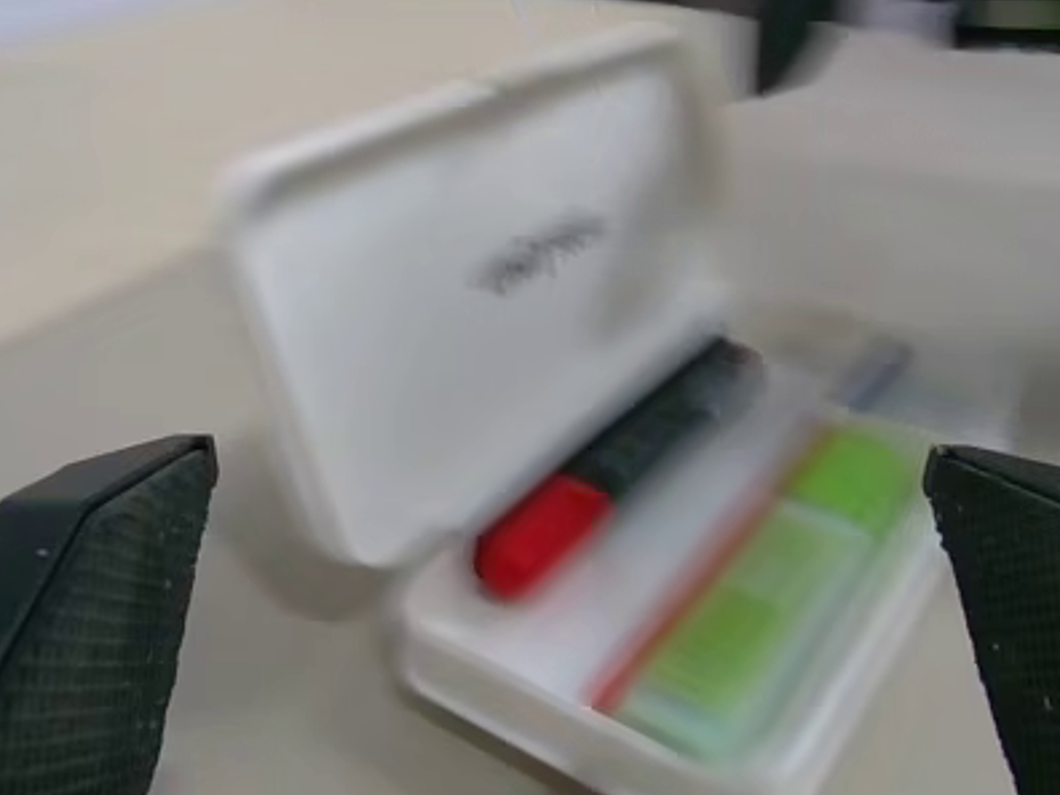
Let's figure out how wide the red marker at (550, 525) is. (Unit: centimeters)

~1.6 cm

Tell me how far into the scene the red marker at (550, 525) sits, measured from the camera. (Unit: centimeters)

~23.3 cm

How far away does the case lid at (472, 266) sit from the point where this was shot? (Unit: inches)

~9.3 in

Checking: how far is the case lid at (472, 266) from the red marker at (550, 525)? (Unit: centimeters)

~6.0 cm

